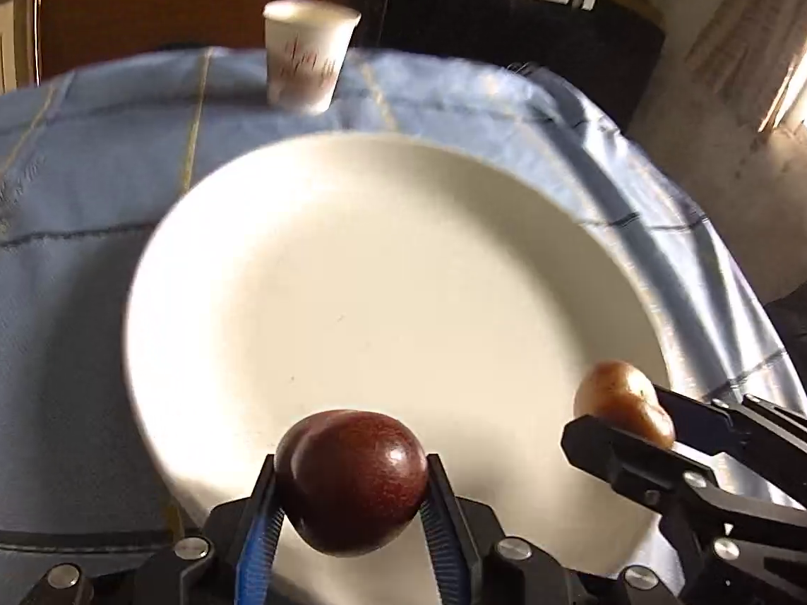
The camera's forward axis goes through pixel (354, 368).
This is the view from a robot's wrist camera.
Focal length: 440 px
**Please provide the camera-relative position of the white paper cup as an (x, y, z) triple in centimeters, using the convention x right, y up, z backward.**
[-3.0, 22.3, -25.9]

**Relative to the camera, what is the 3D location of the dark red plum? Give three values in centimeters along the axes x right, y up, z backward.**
[0.1, -2.9, -9.4]

